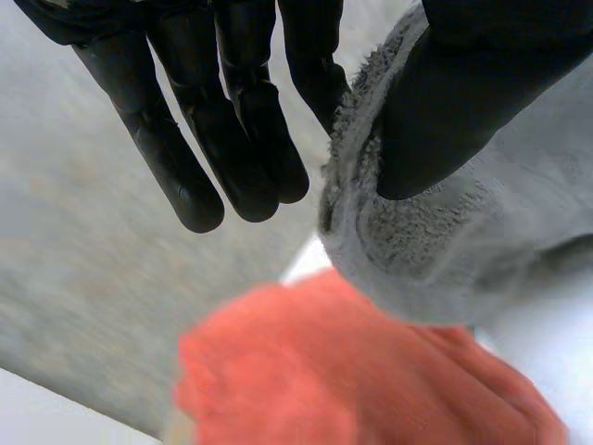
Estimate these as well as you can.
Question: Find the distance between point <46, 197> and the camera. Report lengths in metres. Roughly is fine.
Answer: 0.58 metres

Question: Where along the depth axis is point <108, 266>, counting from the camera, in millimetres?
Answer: 618 millimetres

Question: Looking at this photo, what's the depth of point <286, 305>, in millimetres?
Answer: 333 millimetres

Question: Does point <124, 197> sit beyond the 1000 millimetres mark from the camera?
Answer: no

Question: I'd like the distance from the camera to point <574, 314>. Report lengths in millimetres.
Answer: 285 millimetres

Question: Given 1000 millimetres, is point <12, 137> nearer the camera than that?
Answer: yes

